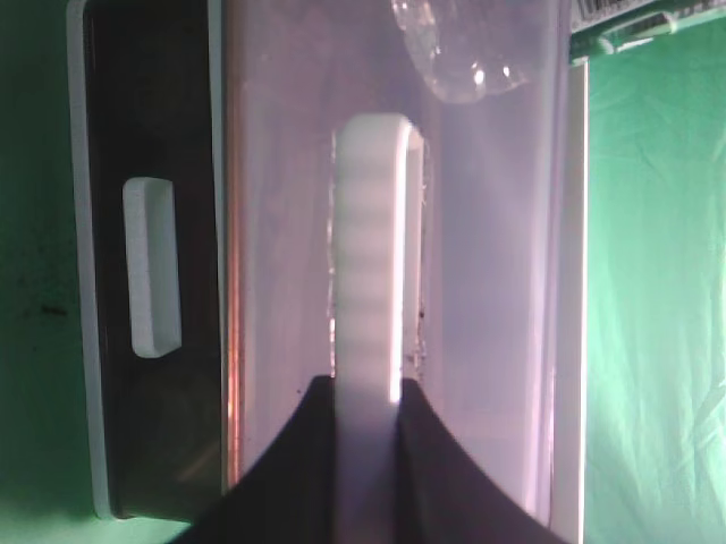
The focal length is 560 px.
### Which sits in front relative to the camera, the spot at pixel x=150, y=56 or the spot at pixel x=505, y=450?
The spot at pixel x=505, y=450

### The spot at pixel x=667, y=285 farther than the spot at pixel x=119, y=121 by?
122mm

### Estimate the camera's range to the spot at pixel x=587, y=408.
493mm

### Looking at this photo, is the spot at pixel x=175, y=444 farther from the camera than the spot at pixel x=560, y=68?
Yes

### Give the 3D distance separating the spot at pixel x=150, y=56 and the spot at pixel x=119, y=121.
44mm

